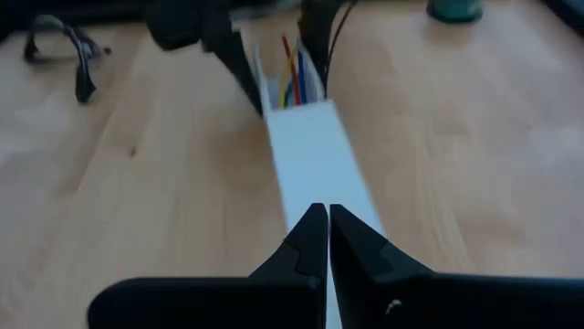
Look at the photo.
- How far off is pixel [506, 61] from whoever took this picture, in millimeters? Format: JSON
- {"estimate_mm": 312}
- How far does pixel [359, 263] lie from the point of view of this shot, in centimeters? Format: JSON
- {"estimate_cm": 6.6}
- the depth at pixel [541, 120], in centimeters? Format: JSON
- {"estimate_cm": 26.3}
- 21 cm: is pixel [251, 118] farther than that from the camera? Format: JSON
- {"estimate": true}
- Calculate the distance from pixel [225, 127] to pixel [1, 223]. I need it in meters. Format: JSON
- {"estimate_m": 0.195}
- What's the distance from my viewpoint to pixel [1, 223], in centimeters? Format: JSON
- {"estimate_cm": 23.9}
